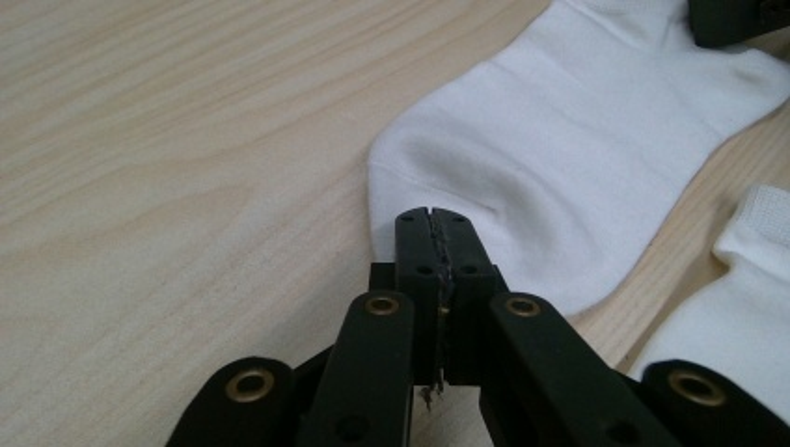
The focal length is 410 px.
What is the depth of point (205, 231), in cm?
11.2
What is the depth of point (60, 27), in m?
0.14
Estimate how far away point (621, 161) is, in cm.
14.0
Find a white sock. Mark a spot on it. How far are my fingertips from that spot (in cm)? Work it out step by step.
Where the fingertips would meet: at (429, 250), depth ≈ 11.4 cm
White sock: at (558, 144), depth ≈ 13.9 cm
Ahead = object depth - fingertip depth = 13.9 - 11.4 = 2.5 cm
Right of the fingertips ≈ 4.7 cm
Down from the fingertips ≈ -3.5 cm
Straight-line distance = √(ahead² + right² + down²) = √(2.5² + 4.7² + (-3.5)²) = 6.4 cm
